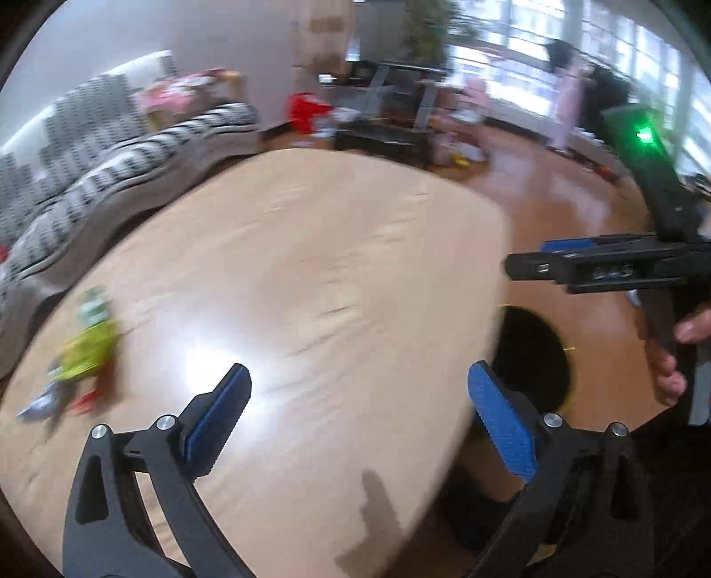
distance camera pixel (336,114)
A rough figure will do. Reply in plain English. I'd estimate 2028 millimeters.
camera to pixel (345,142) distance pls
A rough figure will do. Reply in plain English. 1168 millimeters from the camera.
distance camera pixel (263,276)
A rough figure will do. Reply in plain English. I'd estimate 273 millimeters.
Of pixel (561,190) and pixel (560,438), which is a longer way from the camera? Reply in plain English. Probably pixel (561,190).
